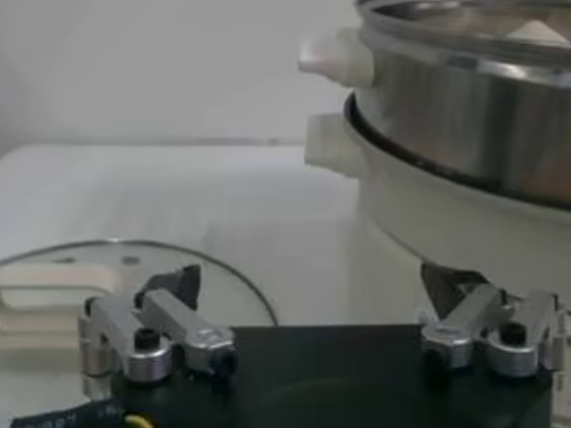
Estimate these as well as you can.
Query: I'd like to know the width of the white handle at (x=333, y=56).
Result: 4.3 centimetres
